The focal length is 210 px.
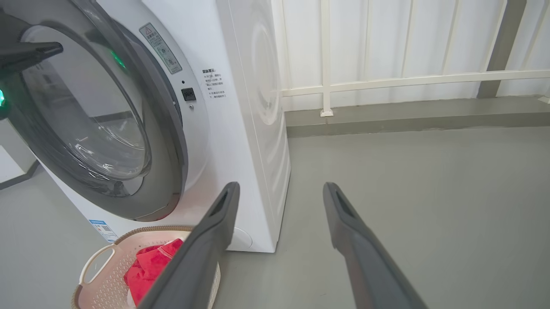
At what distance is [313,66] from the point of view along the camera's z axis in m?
1.038

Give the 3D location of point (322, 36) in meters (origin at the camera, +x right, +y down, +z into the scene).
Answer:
(0.230, -0.525, 0.926)

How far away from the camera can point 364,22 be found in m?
0.931

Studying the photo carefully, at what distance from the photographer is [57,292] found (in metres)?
0.561

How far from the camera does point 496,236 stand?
18.98 inches

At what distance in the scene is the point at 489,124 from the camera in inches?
35.53

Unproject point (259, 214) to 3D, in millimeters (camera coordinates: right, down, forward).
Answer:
(-25, 137, 473)

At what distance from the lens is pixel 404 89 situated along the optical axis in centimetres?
109.6

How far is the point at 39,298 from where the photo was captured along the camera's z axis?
55.2 centimetres

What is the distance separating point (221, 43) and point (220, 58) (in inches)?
0.83

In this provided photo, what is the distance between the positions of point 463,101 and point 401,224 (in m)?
0.901

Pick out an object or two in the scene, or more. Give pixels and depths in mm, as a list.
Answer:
- washing machine door [165, 180]: 406 mm

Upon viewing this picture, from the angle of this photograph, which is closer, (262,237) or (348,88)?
(262,237)

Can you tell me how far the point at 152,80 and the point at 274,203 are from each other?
1.258 ft

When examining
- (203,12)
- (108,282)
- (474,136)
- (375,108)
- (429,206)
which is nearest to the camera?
(203,12)

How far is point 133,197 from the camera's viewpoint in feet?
1.500

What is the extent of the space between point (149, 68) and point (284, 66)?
0.833 metres

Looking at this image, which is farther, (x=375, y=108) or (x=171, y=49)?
(x=375, y=108)
